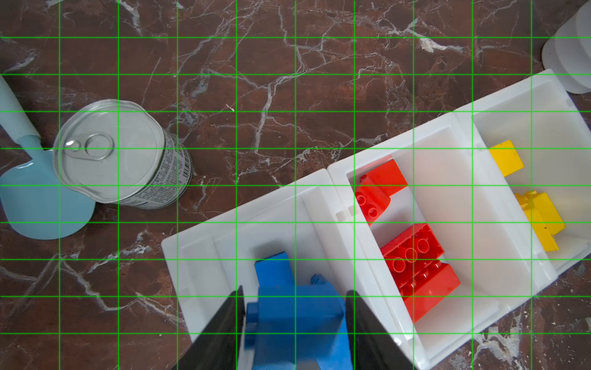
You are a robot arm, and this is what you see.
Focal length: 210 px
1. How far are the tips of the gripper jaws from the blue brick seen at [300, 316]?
0.011m
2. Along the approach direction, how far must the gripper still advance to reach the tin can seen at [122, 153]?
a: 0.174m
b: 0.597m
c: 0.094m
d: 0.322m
c
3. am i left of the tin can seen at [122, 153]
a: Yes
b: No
b
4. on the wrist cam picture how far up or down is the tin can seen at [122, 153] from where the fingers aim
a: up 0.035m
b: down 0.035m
a
